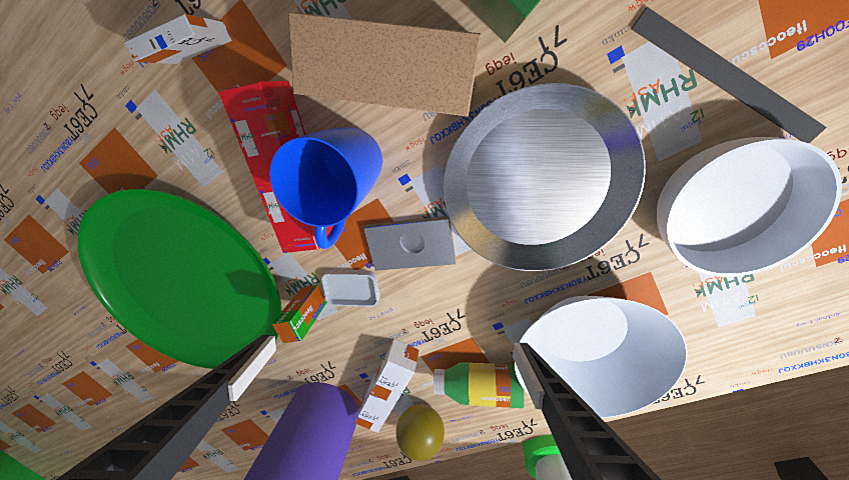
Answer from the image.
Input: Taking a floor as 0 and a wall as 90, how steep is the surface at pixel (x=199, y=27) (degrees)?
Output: 90
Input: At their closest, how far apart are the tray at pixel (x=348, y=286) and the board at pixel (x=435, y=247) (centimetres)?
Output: 0.9
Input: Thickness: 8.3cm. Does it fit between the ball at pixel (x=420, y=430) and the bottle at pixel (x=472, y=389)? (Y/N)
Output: N.
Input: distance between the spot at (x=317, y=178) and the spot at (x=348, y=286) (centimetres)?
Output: 14.2
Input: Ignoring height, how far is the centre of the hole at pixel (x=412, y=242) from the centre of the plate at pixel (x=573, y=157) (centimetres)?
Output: 13.8
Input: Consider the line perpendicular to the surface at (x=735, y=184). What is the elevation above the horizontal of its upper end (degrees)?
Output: 90
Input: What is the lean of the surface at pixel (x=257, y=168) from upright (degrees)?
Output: 90
